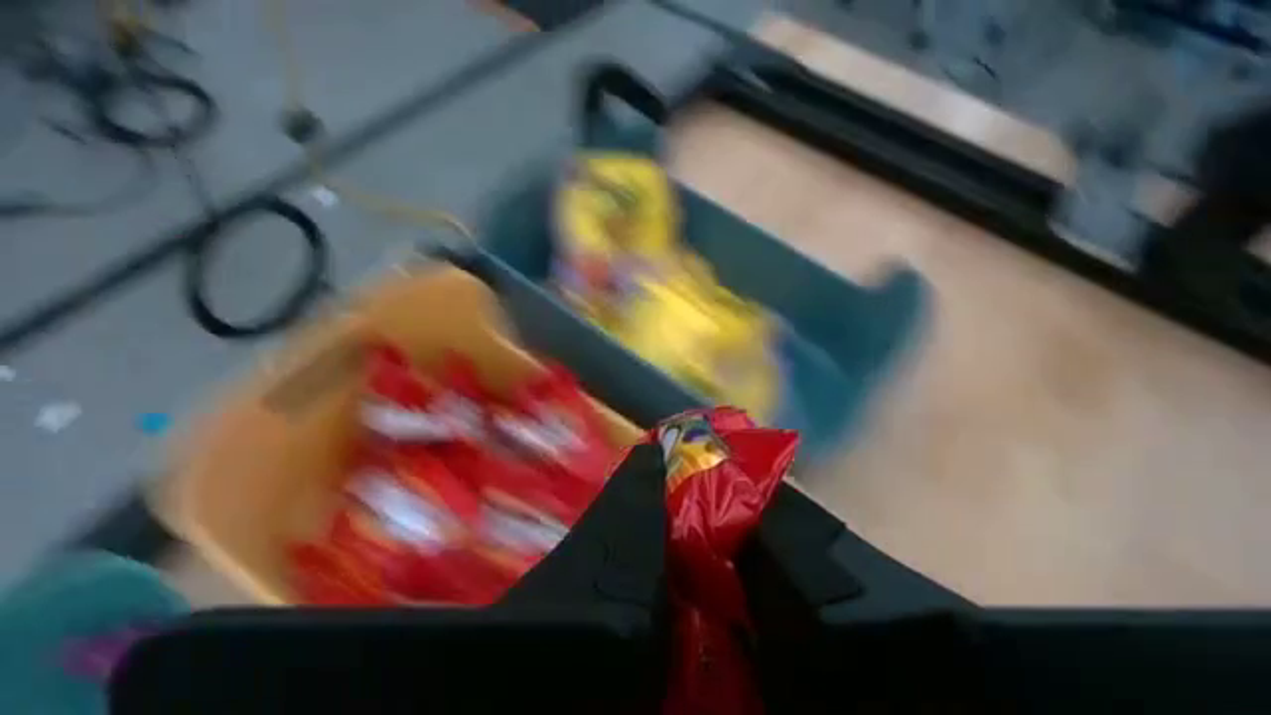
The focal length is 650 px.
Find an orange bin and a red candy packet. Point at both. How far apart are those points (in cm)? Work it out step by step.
Orange bin: pixel (245, 499), depth ≈ 24.7 cm
Red candy packet: pixel (729, 457), depth ≈ 8.9 cm
Difference in the image plane ≈ 16.9 cm
Depth difference = 24.7 - 8.9 = 15.8 cm
Straight-line distance = sqrt(difference in the image plane^2 + depth difference^2) = sqrt(16.9^2 + 15.8^2) = 23.1 cm
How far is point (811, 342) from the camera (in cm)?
38.1
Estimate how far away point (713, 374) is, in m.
0.324
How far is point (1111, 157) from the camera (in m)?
0.507
